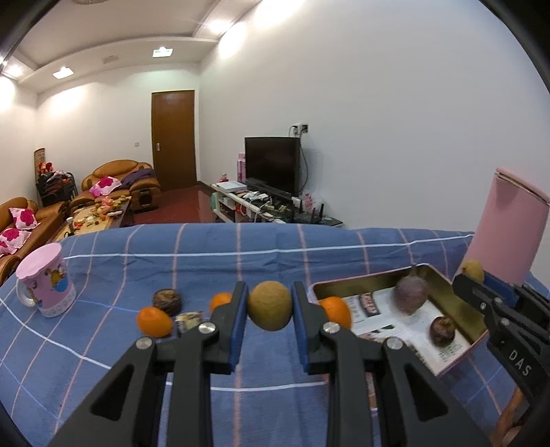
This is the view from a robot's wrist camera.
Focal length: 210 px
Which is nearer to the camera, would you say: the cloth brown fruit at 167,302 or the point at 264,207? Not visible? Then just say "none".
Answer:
the cloth brown fruit at 167,302
